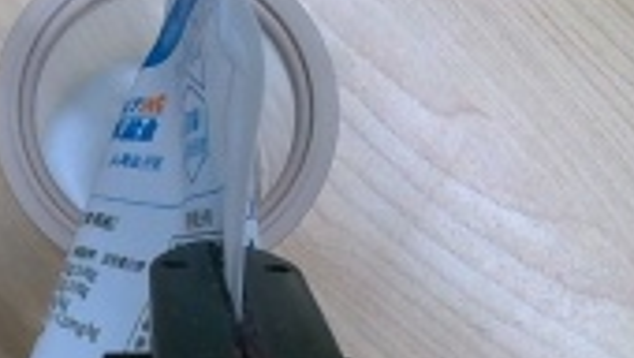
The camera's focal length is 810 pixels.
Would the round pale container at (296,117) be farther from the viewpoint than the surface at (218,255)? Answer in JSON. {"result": true}
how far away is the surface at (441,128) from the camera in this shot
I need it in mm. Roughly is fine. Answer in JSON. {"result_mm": 299}
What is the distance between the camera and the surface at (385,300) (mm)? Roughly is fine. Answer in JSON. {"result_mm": 285}
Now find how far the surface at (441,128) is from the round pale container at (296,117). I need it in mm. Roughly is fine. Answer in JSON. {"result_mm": 116}
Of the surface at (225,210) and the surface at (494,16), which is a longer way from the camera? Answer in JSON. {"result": "surface at (494,16)"}
